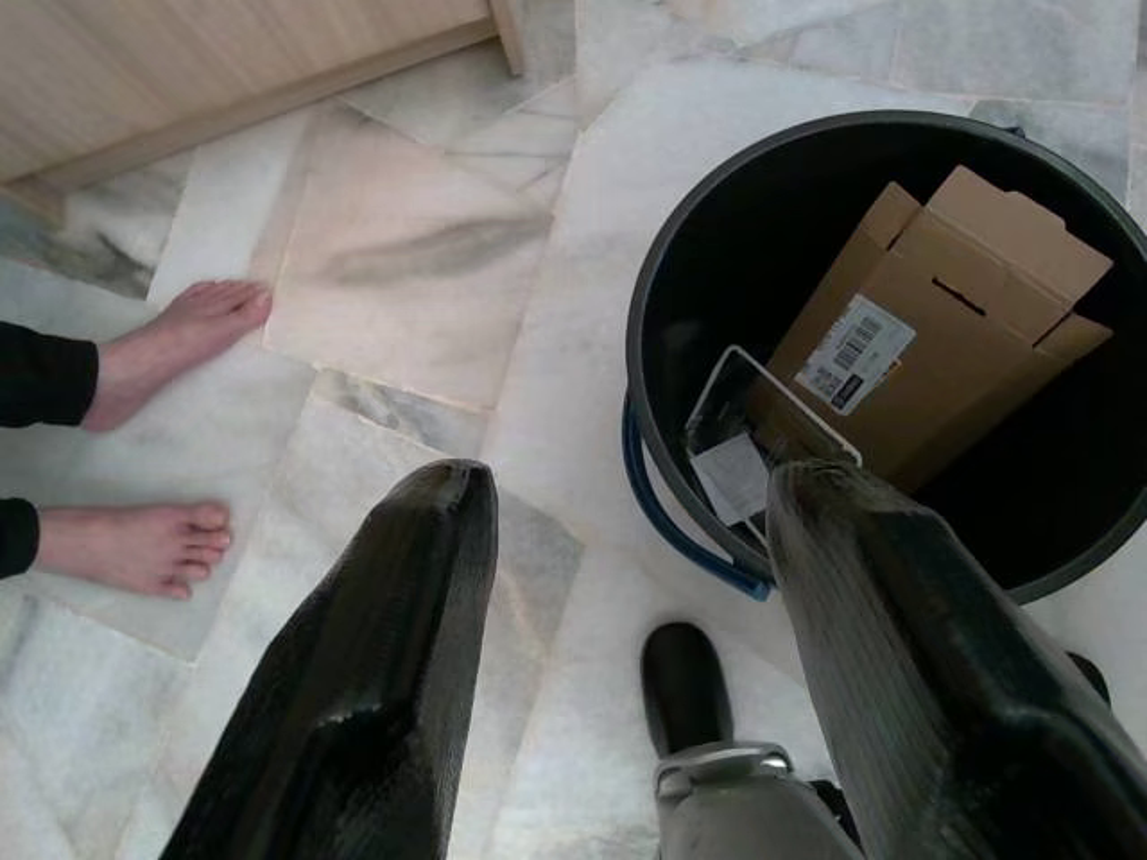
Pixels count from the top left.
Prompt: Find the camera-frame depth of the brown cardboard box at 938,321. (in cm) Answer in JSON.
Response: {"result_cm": 48.1}

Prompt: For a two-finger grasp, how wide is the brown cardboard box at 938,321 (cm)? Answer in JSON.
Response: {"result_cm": 21.4}

